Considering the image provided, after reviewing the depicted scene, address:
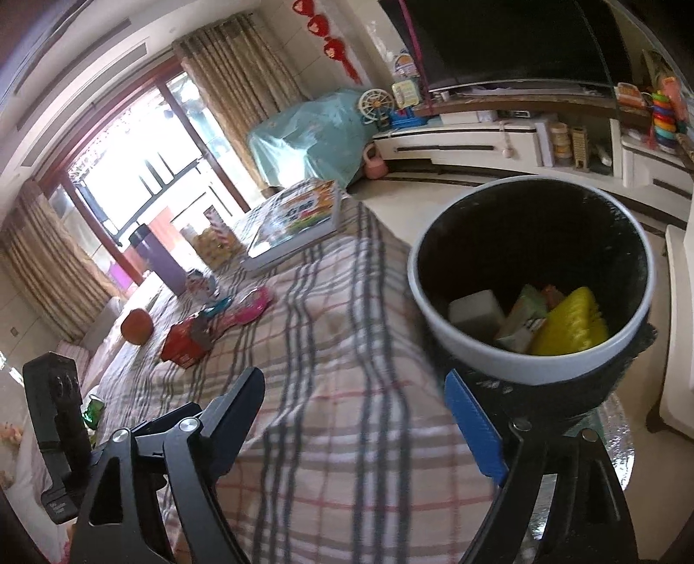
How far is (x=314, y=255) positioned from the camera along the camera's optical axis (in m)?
0.326

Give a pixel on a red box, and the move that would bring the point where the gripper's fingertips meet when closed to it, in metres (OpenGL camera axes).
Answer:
[184, 343], offset (-0.212, -0.020, -0.156)

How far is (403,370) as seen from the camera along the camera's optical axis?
0.526ft

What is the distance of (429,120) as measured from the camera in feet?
4.199

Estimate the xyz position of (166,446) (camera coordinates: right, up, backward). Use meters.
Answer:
(-0.055, -0.044, -0.055)

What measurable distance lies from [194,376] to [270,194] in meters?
2.436

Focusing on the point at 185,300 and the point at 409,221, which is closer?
the point at 185,300

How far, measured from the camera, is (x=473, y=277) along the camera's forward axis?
0.255 meters

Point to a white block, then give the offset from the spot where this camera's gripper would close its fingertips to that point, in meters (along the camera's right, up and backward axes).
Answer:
(475,310), offset (0.112, 0.025, -0.099)

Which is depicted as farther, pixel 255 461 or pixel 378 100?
pixel 378 100

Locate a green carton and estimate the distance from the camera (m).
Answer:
[523, 315], 0.197 m

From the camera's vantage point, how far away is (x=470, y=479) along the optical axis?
0.358ft

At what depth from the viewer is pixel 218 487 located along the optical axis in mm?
158

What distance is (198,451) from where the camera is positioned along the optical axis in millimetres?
61

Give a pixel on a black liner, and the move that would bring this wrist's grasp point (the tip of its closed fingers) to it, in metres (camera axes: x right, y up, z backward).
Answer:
[499,246], offset (0.153, 0.091, -0.119)

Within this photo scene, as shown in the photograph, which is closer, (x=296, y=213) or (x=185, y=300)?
(x=296, y=213)

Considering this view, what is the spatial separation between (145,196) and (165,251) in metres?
3.645

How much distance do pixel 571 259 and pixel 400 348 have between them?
0.208m

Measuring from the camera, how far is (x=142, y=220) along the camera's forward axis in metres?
2.827

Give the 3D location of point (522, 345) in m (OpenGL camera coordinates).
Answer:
(0.146, -0.040, -0.195)

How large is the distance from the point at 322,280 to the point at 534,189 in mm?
241

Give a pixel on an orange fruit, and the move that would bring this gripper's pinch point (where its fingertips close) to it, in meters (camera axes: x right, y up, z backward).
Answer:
[137, 326], offset (-0.505, -0.028, -0.343)
